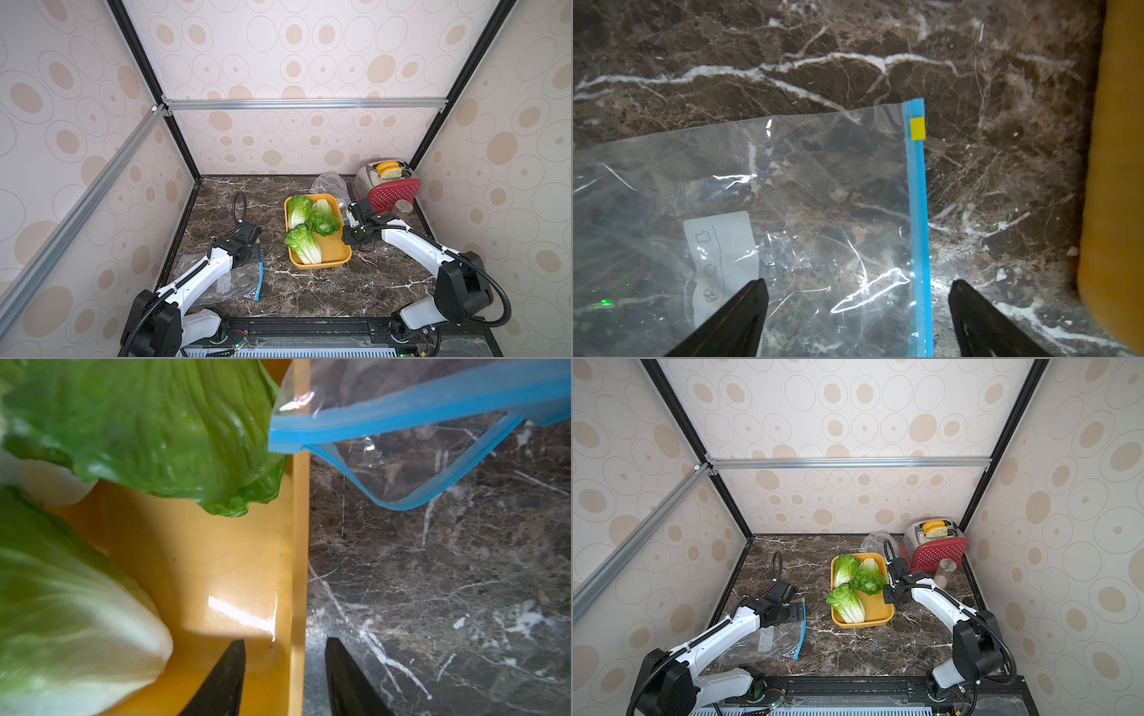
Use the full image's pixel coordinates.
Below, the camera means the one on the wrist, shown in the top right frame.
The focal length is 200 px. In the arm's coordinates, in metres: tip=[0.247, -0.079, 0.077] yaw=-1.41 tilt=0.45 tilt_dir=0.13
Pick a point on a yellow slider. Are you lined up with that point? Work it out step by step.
Yellow slider: at (917, 128)
Where the gripper would land: (854, 240)
Gap right in the picture: about 0.041 m
Gap up in the picture: about 0.080 m
Picture right, in the arm's axes = (cos(yaw), sin(yaw)) = (cos(-1.41), sin(-1.41)) = (0.160, -0.987)
Picture up, in the arm's axes = (-sin(yaw), cos(yaw)) = (0.987, 0.160)
Move = gap right * picture right + gap up * picture up = 0.041 * (0.160, -0.987) + 0.080 * (0.987, 0.160) = (0.086, -0.028) m
Goal = tip + move = (0.247, -0.079) + (0.086, -0.028) = (0.333, -0.107) m
Distance to move = sqrt(0.086^2 + (-0.028)^2) = 0.090 m
Lined up (within 0.02 m)? 0.090 >= 0.02, so no
